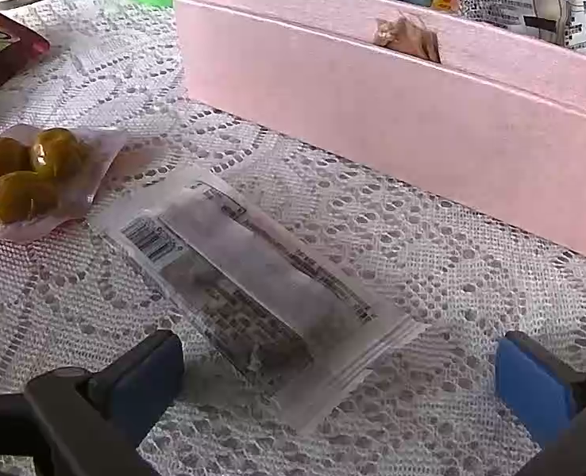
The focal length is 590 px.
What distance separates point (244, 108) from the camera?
24.2 cm

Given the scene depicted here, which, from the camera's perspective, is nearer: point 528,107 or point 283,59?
point 528,107

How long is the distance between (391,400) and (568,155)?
0.288 ft

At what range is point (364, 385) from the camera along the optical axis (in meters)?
0.153

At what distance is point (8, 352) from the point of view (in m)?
0.166

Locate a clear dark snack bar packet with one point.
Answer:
(250,285)

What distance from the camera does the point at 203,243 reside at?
0.196 meters

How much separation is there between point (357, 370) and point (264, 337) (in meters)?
0.028

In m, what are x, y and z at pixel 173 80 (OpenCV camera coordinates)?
(-0.059, -0.075, 0.275)

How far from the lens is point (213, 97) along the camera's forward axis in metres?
0.250

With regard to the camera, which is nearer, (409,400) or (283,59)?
(409,400)

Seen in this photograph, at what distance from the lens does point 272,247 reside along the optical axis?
0.629 feet

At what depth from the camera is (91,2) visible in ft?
1.188

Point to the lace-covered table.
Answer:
[487, 270]

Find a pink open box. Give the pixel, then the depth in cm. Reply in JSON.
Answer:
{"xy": [433, 110], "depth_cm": 18.2}

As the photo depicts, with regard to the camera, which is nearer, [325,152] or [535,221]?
[535,221]

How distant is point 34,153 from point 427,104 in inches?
5.87

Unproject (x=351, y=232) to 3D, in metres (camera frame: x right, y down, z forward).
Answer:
(0.019, -0.002, 0.195)

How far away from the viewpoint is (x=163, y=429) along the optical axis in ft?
0.485

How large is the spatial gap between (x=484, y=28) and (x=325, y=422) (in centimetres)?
11.8
